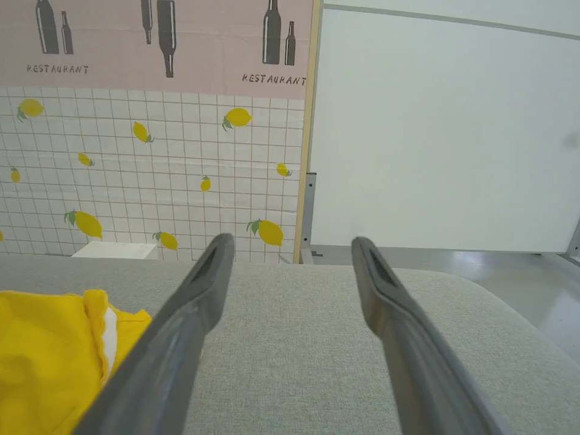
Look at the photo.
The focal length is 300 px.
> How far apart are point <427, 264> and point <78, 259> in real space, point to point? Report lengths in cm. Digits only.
116.3
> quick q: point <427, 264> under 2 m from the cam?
Yes
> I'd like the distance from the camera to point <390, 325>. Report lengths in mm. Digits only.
76
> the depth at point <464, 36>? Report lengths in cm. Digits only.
88.5
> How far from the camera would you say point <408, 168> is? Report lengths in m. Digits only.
1.032
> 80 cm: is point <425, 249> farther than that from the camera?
Yes
